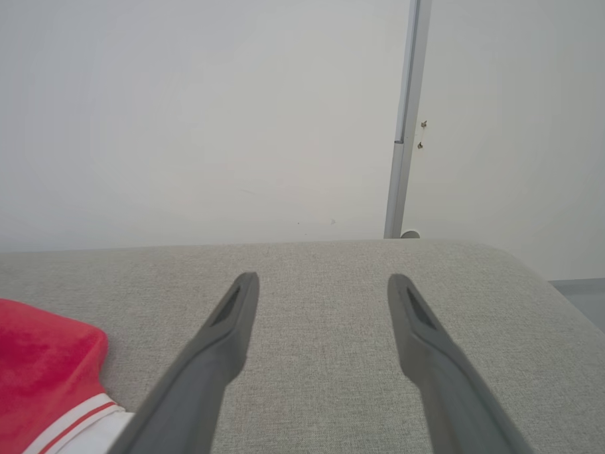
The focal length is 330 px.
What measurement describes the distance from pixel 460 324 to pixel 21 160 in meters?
0.638

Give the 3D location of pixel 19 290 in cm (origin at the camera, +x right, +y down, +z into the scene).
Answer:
(-29.2, 6.6, 34.8)

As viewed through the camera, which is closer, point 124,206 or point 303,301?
point 303,301

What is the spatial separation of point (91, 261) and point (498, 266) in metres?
0.494

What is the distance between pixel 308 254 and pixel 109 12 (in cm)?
40.9

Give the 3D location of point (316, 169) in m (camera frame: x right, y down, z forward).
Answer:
(0.025, -0.097, 0.556)

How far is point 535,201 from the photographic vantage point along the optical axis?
0.680m

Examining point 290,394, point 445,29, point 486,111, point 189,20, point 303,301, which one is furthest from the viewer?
point 486,111

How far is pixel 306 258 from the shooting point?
1.305 feet

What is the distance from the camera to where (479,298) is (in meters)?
0.331

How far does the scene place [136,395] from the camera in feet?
0.767

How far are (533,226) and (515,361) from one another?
57.8 centimetres

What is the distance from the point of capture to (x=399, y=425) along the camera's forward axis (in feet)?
0.695

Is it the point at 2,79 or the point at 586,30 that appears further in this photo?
the point at 586,30

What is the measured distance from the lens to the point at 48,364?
23.3 centimetres

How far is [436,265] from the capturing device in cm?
38.7

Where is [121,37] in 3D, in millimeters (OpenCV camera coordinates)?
(-242, -255, 446)

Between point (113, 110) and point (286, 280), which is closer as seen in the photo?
point (286, 280)

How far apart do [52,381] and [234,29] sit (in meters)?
0.446

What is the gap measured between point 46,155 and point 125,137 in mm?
123

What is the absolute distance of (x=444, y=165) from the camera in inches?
24.91

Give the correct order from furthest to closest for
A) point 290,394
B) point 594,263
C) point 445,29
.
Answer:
1. point 594,263
2. point 445,29
3. point 290,394

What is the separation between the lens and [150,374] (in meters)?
0.249
